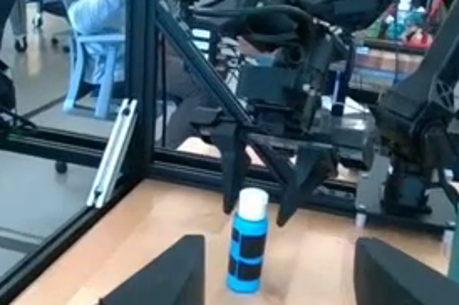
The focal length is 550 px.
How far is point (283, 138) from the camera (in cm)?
52.8
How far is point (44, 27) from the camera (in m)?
5.233
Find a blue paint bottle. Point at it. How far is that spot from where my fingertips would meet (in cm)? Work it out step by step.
Where the fingertips would meet: pixel (288, 259), depth: about 10.9 cm
Blue paint bottle: pixel (250, 218), depth: about 50.1 cm
Ahead = object depth - fingertip depth = 50.1 - 10.9 = 39.2 cm
Right of the fingertips: about 0.3 cm
Down from the fingertips: about 2.9 cm
Distance = sqrt(ahead^2 + right^2 + down^2) = sqrt(39.2^2 + 0.3^2 + 2.9^2) = 39.3 cm
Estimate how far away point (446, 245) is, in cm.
65.0
